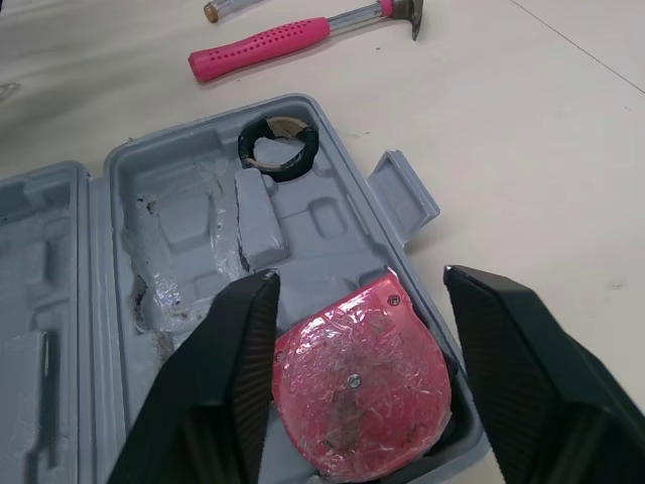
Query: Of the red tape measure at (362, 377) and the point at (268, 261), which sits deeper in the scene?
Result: the point at (268, 261)
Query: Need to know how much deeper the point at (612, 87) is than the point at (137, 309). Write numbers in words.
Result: nine centimetres
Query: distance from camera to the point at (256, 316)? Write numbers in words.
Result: eight centimetres
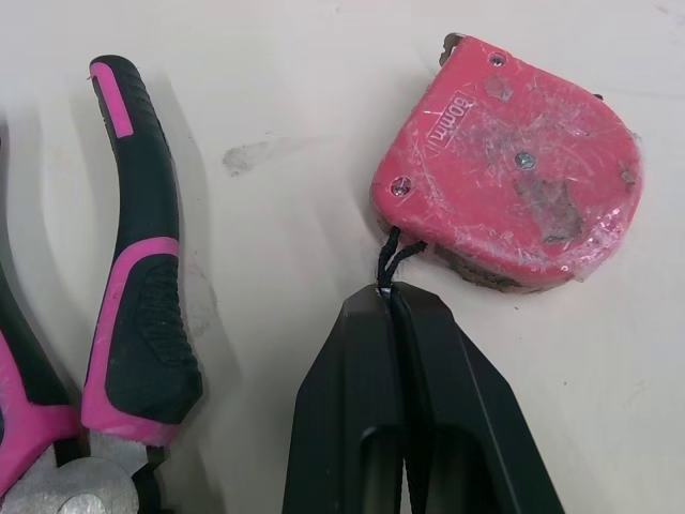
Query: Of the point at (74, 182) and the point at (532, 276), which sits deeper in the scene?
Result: the point at (74, 182)
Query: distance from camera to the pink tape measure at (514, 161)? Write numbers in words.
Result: ten centimetres
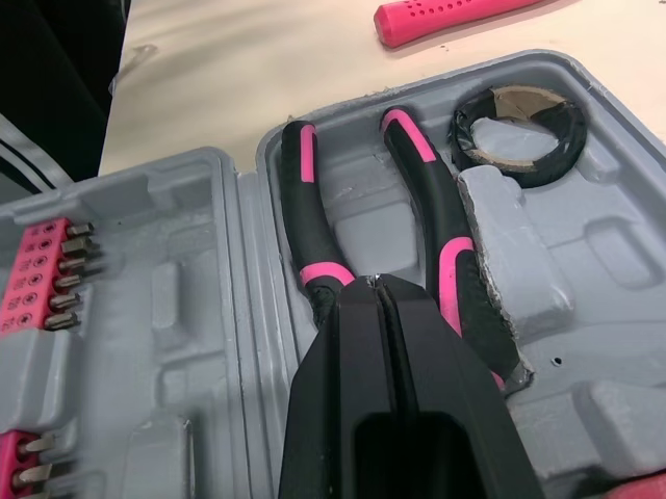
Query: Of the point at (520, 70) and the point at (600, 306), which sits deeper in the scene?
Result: the point at (520, 70)
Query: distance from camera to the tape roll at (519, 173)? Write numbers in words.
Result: fourteen centimetres
